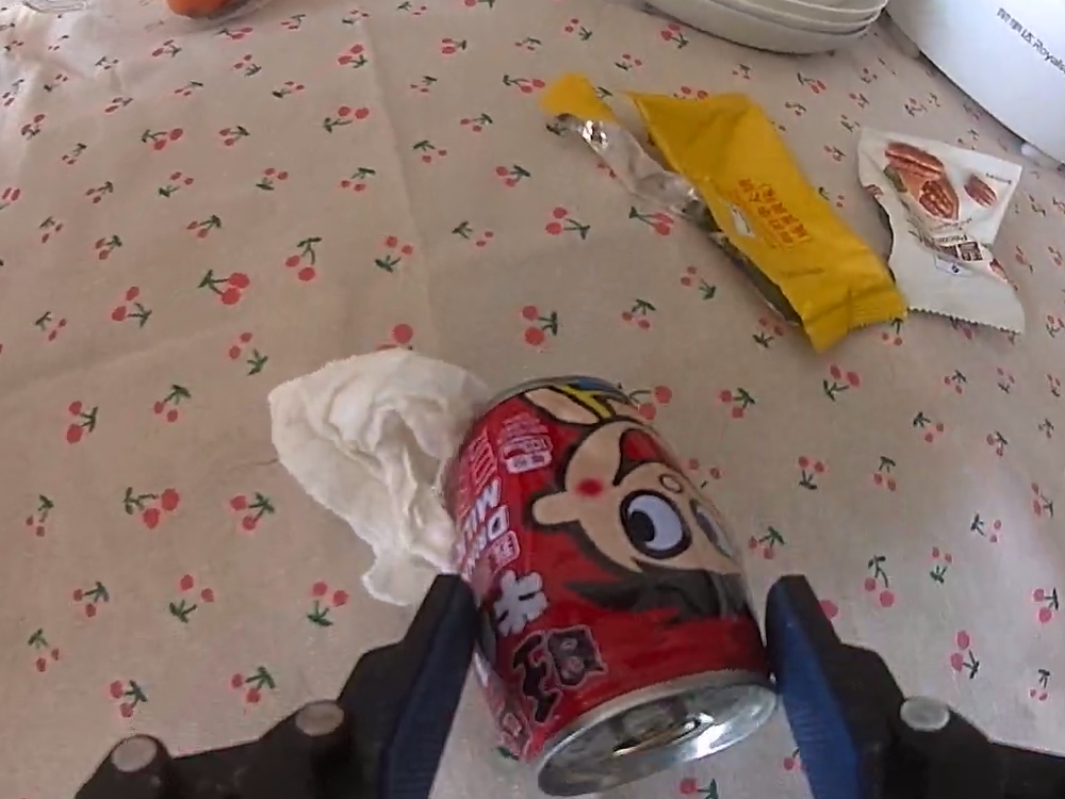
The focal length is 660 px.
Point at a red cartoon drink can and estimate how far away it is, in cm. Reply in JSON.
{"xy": [615, 567], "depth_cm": 11.2}
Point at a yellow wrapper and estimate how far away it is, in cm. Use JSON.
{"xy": [753, 207], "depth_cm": 24.8}
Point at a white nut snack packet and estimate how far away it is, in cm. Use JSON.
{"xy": [949, 215], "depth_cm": 26.5}
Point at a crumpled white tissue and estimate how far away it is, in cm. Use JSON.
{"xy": [370, 452], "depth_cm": 14.4}
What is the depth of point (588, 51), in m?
0.27
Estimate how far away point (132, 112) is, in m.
0.19
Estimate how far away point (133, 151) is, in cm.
18.8
